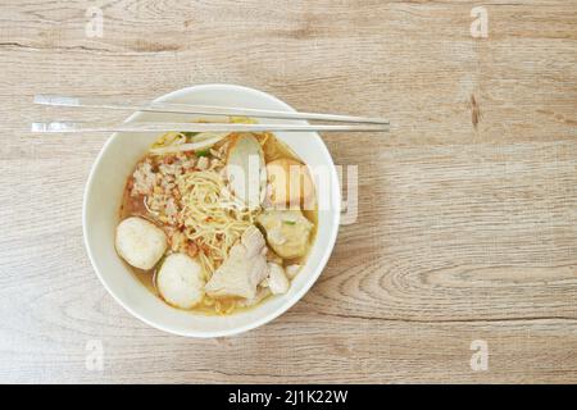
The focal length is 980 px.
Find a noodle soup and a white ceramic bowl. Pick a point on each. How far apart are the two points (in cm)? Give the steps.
Noodle soup: at (218, 219), depth ≈ 66.4 cm
White ceramic bowl: at (110, 203), depth ≈ 65.6 cm
Gap across the image ≈ 7.2 cm
Depth gap = 66.4 - 65.6 = 0.8 cm
Distance = sqrt(gap across the image^2 + depth gap^2) = sqrt(7.2^2 + 0.8^2) = 7.2 cm
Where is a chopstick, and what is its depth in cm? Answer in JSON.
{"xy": [198, 127], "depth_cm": 63.4}
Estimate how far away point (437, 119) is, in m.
0.69
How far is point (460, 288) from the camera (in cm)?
67.8
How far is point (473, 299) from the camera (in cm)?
67.7
